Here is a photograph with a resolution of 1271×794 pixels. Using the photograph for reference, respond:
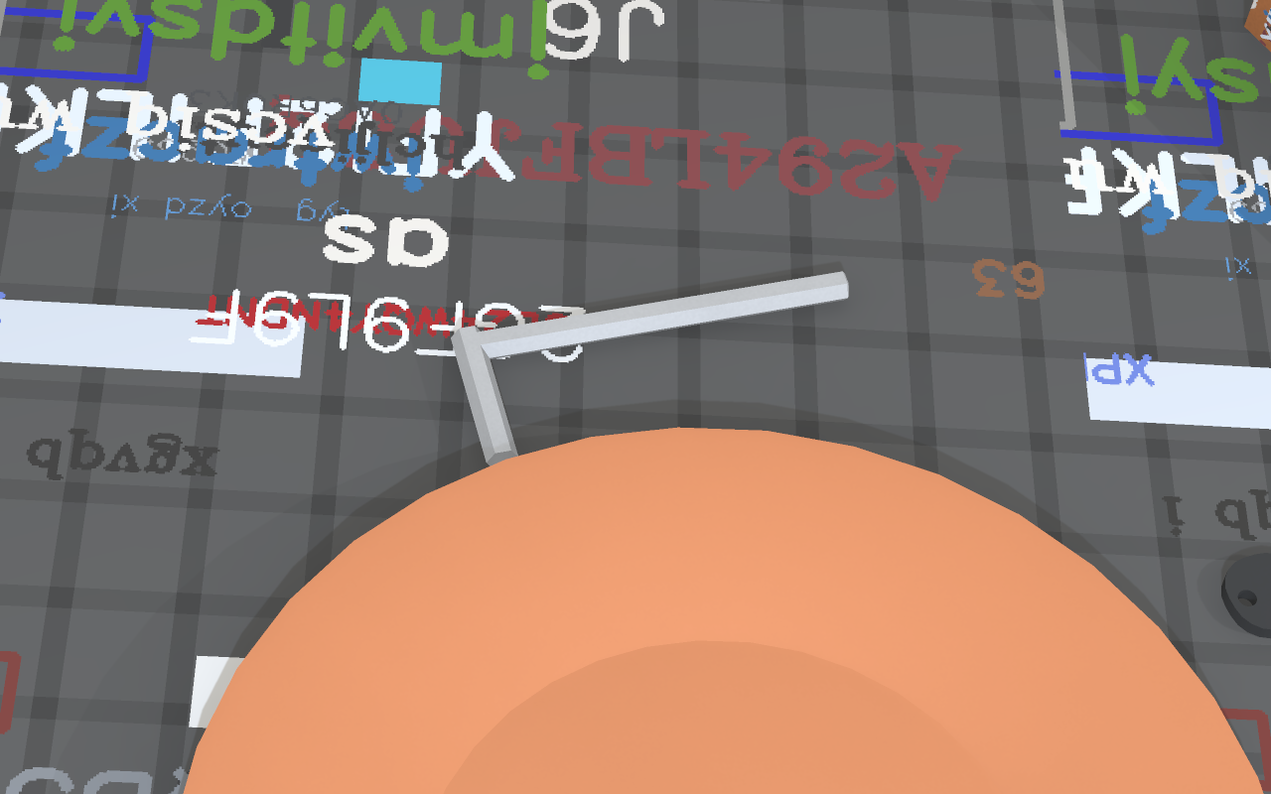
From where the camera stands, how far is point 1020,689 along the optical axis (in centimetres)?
57.0

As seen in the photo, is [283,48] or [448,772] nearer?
[448,772]

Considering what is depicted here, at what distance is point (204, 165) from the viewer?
0.64m

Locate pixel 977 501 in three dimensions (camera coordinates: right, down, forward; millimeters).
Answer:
(70, 22, 590)

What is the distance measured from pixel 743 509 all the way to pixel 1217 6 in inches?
7.92

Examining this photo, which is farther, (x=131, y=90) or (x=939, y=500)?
(x=131, y=90)

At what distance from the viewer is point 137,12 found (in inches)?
26.34

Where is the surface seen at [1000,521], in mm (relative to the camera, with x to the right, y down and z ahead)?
(75, 25, 588)

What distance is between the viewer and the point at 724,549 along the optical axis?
583 mm

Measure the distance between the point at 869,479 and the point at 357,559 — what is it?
0.11 meters

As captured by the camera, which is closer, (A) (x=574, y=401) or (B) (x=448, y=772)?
(B) (x=448, y=772)

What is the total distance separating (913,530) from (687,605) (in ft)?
0.16

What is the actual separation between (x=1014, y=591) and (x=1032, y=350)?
0.237 feet

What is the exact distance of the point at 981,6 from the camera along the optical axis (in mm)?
692

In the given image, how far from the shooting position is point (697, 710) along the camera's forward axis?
0.57 m

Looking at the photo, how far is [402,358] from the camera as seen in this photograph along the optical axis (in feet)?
2.02

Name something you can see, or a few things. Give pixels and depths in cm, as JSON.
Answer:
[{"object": "hex key", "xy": [611, 327], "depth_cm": 62.0}]

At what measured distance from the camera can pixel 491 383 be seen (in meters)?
0.61
